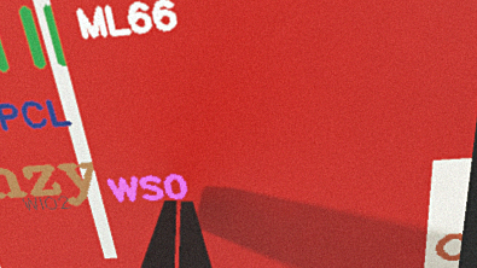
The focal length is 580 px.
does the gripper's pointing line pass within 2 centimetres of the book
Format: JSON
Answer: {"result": false}
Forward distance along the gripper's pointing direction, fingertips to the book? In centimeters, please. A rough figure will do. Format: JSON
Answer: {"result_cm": 1}
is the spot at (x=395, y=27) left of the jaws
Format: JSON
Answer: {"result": false}
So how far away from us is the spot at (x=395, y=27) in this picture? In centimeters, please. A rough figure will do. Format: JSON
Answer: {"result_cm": 12}
